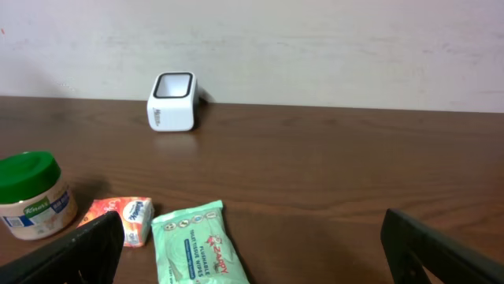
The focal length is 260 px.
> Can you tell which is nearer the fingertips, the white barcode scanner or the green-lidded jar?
the green-lidded jar
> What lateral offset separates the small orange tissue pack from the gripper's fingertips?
left: 131 mm
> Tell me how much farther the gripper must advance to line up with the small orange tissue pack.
156 mm
